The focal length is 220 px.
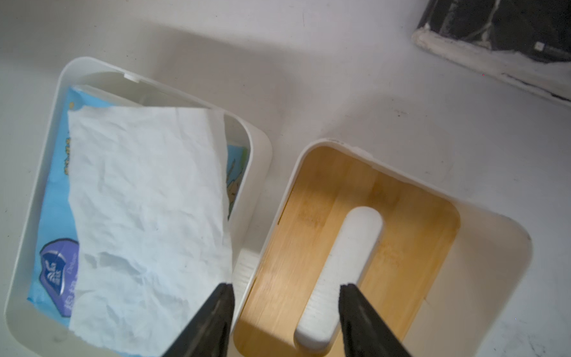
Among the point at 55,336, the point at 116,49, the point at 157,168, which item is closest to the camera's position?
the point at 157,168

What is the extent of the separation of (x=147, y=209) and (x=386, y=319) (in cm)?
18.1

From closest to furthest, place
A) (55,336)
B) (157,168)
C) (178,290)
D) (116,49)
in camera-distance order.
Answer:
(157,168) < (178,290) < (55,336) < (116,49)

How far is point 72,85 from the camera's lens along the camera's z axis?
124mm

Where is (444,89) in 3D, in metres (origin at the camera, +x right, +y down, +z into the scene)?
(0.114, -0.060, 0.156)

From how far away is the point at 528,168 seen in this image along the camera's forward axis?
6.05 inches

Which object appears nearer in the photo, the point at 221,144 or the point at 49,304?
the point at 221,144

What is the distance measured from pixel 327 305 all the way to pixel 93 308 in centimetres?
15.6

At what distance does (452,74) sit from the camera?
15.4 centimetres

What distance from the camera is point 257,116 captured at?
0.172 metres

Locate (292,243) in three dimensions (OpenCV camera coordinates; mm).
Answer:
(5, 47, 171)

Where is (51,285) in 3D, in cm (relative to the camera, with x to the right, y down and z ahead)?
(-14.6, 6.2, 13.4)

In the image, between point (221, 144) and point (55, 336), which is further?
point (55, 336)

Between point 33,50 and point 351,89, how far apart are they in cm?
28.5

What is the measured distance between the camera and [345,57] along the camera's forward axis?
0.529 ft

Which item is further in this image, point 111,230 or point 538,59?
point 538,59

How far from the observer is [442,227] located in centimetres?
16.0

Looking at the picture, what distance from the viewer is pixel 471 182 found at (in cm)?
15.8

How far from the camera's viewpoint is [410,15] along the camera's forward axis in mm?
154

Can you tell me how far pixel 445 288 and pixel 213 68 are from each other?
0.228m

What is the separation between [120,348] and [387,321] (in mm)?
179

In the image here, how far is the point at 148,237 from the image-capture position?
4.38 inches

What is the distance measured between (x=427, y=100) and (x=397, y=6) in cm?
6.7
